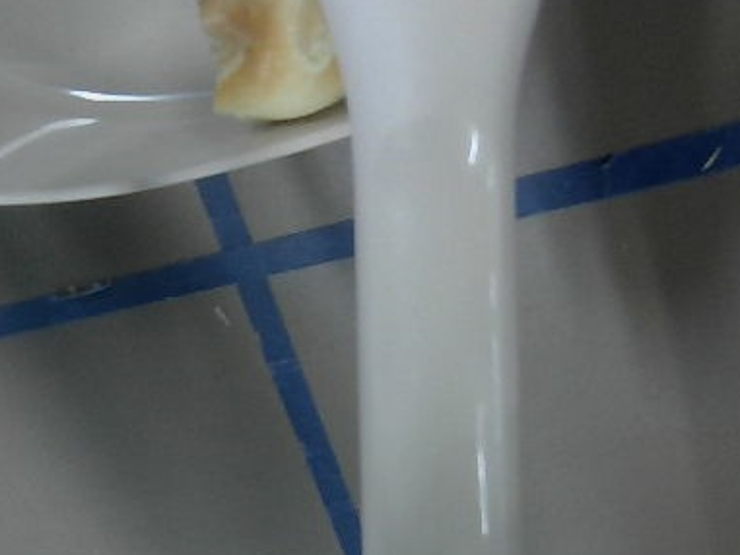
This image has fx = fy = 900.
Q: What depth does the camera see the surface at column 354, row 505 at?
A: 26.7 centimeters.
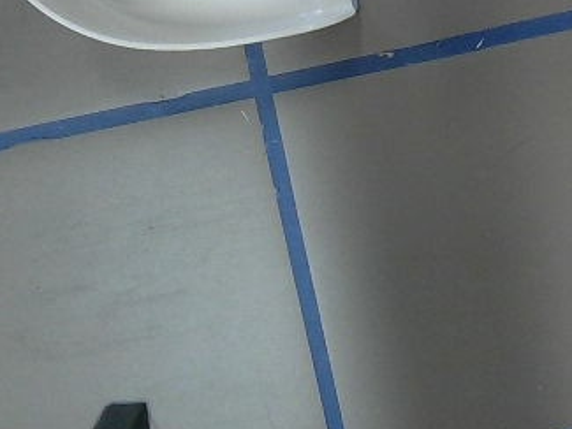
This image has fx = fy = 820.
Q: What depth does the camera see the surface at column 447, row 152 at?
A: 44.9 centimeters.
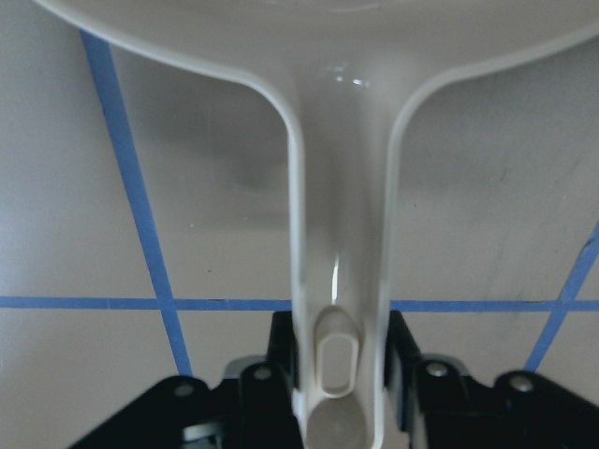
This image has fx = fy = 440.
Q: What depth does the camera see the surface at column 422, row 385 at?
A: 10.3 centimeters.
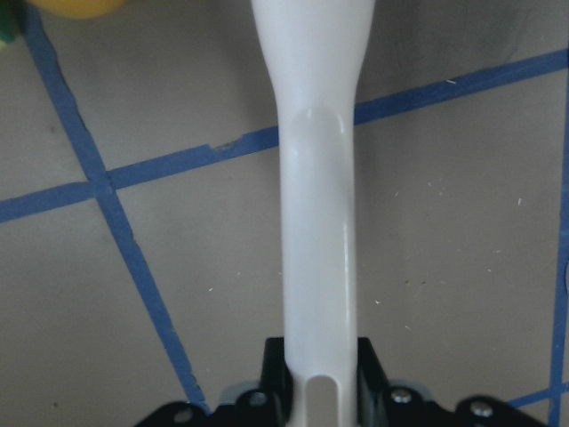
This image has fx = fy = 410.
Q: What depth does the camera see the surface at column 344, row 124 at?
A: 13.1 centimeters.
